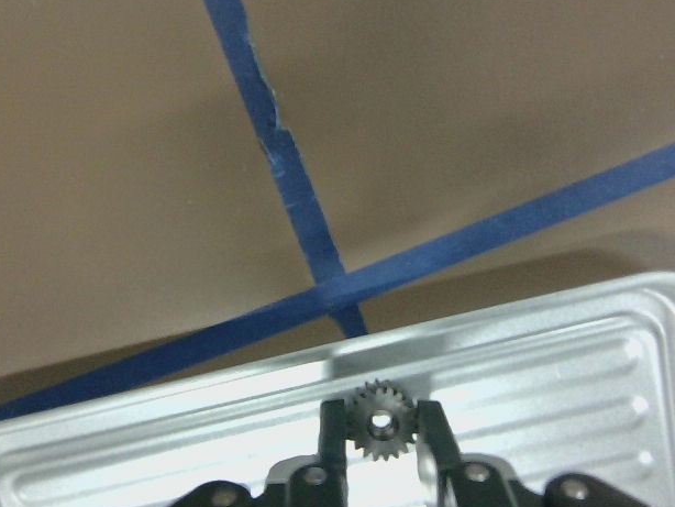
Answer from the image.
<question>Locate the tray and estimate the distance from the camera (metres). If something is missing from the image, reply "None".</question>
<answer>(561,350), 0.16 meters</answer>
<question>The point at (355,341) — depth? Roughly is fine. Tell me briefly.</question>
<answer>Maybe 0.15 meters.</answer>
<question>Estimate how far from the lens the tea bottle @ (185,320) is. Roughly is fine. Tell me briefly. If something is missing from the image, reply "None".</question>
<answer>None</answer>
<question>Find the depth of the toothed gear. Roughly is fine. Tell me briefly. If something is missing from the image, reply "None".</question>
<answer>Looks like 0.15 meters.</answer>
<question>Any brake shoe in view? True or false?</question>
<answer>False.</answer>
